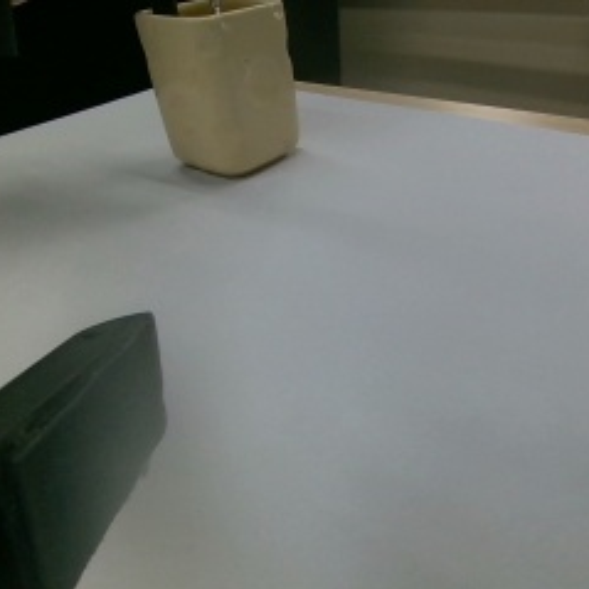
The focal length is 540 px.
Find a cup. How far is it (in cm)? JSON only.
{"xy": [223, 85], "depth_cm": 35.2}
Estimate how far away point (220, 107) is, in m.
0.359
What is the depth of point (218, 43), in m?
0.338
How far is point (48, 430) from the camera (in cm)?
6.1
